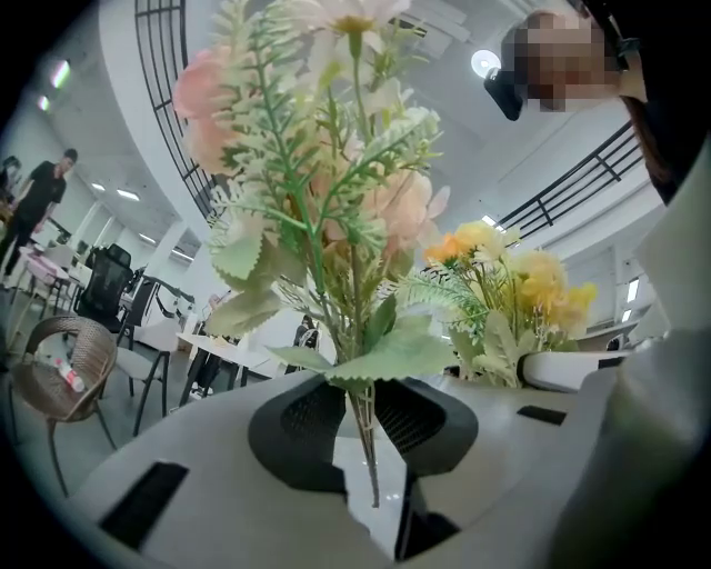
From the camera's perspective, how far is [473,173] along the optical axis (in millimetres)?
3080

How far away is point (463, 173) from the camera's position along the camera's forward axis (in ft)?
10.46

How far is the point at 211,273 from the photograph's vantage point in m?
2.70

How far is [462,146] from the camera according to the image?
2649mm

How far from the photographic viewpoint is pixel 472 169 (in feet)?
9.83
